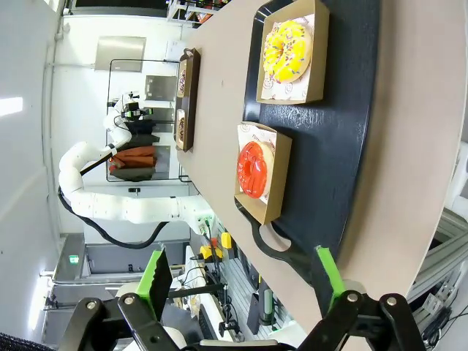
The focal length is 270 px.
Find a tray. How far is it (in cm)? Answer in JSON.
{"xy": [327, 129], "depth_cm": 31.2}
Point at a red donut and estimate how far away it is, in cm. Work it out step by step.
Position in the image: (256, 156)
Opposite edges: (251, 196), (257, 143)
Apparent size = sqrt((257 - 251)**2 + (196 - 143)**2) = 53 px
Physical size ~ 8.8 cm
Distance from the camera = focal length * physical size / apparent size = 270 * 8.8 / 53 = 44.8 cm
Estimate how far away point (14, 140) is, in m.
2.365
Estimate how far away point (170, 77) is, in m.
4.157
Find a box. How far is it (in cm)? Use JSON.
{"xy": [316, 85], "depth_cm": 30.3}
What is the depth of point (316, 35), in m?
0.281
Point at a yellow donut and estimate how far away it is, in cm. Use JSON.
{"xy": [288, 43], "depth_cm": 32.5}
